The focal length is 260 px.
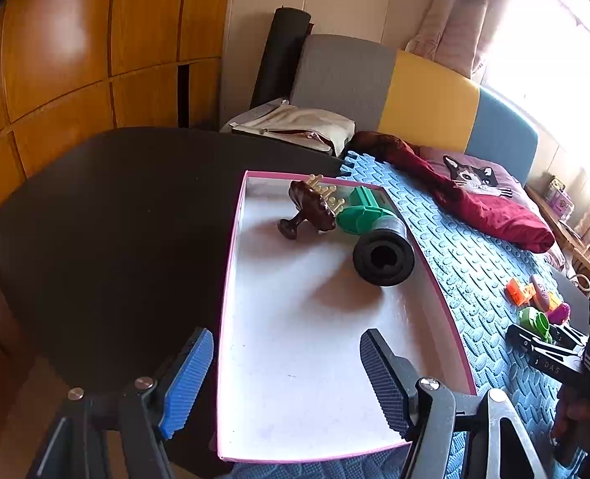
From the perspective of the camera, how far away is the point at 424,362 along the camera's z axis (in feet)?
0.60

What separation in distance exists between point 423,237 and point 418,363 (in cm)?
19.3

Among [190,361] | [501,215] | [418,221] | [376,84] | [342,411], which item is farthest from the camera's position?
[376,84]

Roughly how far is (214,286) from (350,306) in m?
0.13

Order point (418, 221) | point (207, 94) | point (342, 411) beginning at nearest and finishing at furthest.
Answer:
point (342, 411)
point (418, 221)
point (207, 94)

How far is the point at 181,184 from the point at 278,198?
164 mm

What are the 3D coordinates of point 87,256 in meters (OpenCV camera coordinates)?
(-0.256, 0.014, 0.239)

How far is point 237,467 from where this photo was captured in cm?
11.0

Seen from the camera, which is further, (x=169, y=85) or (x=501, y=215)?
(x=169, y=85)

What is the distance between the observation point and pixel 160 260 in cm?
24.9

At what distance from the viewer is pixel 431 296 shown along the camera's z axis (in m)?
0.22

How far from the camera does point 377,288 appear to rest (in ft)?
0.78

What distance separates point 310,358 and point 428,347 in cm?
11.2

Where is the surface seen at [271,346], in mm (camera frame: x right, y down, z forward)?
(-17, 80, 178)

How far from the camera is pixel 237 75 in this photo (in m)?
1.18

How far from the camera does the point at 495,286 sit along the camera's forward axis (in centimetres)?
28.0

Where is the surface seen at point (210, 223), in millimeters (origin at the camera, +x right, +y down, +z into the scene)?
(-103, -21, 301)

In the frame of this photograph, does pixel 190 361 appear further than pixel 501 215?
No

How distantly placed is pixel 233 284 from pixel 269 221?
99 mm

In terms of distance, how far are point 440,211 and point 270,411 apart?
0.41 m

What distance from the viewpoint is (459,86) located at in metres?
0.74

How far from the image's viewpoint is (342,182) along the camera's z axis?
330 millimetres

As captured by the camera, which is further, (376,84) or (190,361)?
(376,84)
